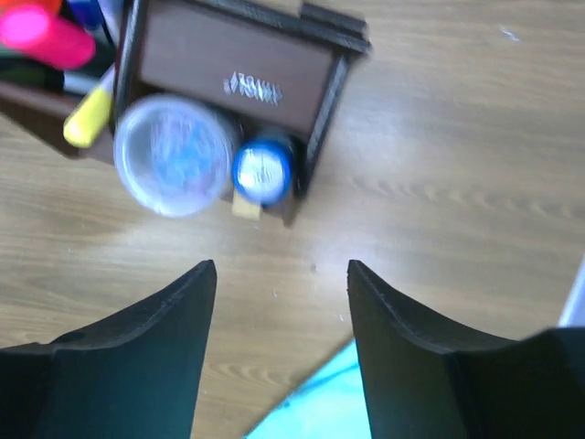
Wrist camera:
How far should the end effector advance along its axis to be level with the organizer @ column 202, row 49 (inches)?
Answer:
3.8 inches
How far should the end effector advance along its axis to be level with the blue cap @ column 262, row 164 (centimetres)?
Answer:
4.8 centimetres
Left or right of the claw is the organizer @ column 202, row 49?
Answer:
left
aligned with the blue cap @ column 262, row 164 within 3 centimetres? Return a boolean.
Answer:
true
